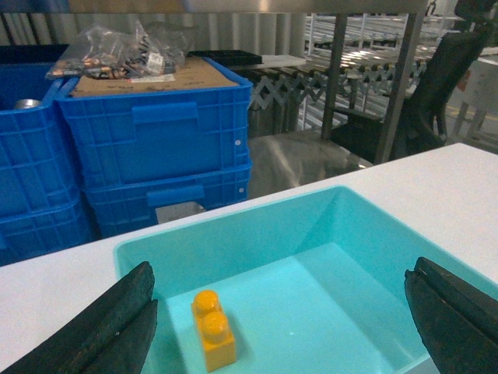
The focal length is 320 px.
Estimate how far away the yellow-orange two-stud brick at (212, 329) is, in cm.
31.0
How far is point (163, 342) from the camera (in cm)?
34.3
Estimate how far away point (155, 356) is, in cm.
32.8
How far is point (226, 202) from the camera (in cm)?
65.9
